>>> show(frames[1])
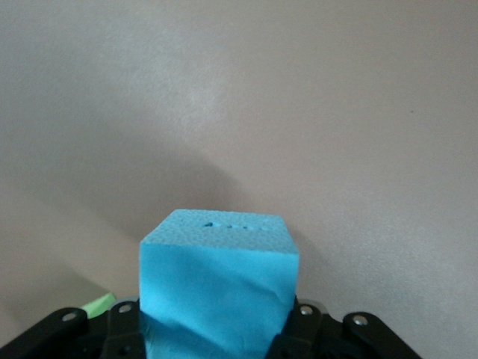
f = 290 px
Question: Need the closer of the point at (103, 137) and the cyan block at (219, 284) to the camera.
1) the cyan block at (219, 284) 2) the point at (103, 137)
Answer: 1

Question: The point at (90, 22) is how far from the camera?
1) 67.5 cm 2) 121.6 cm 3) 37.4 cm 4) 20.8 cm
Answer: 4

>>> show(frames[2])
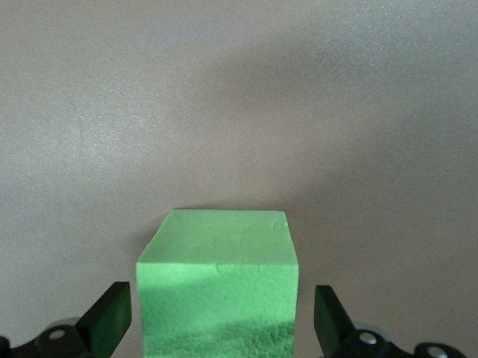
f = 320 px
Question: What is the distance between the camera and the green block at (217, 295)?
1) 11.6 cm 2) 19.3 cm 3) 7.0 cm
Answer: 1

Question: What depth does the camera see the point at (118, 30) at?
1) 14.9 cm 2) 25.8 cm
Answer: 1

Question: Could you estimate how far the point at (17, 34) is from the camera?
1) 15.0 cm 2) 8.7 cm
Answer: 1

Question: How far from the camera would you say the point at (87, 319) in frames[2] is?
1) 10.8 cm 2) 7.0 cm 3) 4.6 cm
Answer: 1

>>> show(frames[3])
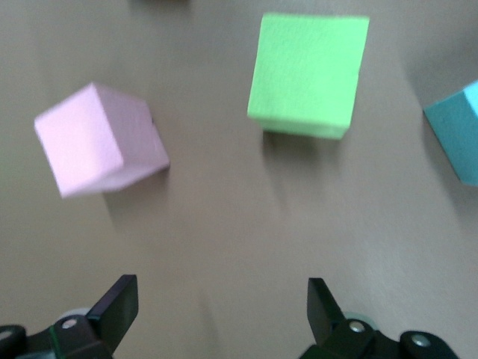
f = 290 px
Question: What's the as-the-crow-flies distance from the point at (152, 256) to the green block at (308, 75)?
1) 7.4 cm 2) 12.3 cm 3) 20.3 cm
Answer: 3

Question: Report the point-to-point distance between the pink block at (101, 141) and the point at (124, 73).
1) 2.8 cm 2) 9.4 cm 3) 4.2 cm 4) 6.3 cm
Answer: 2

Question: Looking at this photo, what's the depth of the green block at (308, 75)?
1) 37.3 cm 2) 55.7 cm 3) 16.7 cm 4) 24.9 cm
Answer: 3

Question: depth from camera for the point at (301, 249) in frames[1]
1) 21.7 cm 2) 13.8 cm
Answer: 1

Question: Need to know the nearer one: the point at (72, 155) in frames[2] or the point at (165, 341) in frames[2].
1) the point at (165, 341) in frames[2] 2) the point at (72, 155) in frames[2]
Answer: 1

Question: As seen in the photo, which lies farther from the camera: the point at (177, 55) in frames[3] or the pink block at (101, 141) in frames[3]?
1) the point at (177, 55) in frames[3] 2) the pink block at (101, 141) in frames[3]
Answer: 1

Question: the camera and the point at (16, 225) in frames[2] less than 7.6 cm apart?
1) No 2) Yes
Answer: 1

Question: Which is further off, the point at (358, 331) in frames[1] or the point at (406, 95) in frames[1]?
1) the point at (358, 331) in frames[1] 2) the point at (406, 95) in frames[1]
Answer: 2

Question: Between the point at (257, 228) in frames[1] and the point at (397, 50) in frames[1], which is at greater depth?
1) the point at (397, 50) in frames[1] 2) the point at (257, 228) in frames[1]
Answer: 1

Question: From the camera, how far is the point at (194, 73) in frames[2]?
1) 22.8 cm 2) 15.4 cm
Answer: 2

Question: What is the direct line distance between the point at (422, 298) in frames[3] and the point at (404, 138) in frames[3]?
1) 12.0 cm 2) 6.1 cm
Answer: 1

